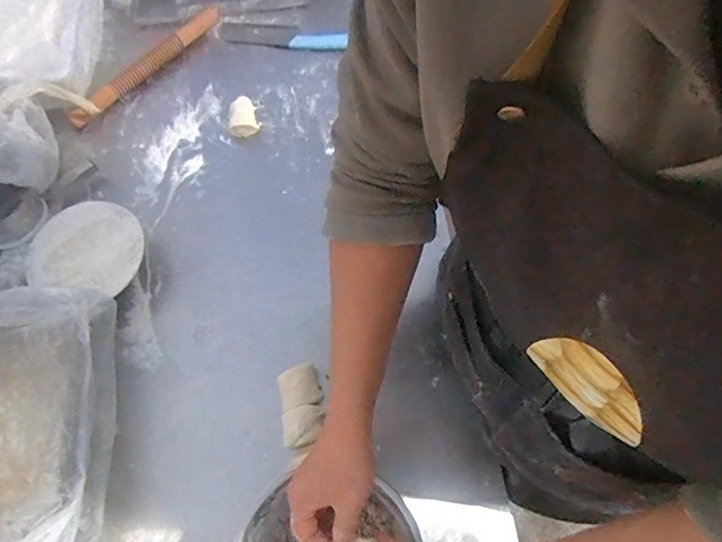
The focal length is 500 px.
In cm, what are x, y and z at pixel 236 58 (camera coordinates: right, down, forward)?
(-24.0, -40.6, 93.7)

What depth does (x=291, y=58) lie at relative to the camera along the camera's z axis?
93.1cm

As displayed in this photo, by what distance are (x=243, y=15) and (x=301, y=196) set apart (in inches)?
17.20

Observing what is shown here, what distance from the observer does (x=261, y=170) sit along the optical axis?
833 mm

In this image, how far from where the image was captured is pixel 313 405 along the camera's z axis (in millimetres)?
648

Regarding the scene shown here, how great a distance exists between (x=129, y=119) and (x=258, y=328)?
0.47 metres

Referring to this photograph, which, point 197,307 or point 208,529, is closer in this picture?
point 208,529

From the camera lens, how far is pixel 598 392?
30.8 centimetres

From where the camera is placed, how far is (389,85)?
360 millimetres

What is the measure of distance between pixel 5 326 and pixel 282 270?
1.233ft

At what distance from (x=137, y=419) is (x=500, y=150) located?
0.61m

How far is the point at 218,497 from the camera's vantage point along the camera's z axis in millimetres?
628

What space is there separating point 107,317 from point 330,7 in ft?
2.32

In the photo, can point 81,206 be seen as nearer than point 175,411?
No

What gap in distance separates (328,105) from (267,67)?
154 mm

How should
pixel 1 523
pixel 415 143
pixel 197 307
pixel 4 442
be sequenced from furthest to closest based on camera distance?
pixel 197 307 > pixel 4 442 > pixel 1 523 > pixel 415 143

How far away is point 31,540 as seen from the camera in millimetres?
493

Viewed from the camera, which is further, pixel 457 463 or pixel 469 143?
pixel 457 463

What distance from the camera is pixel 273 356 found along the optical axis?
2.340 feet

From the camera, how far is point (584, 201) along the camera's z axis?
25.7cm

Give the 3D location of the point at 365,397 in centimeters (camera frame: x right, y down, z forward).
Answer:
(0.3, 12.5, 49.3)

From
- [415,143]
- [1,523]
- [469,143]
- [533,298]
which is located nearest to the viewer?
[469,143]

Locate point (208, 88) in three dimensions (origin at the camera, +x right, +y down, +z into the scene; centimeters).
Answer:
(-28.4, -33.7, 90.2)
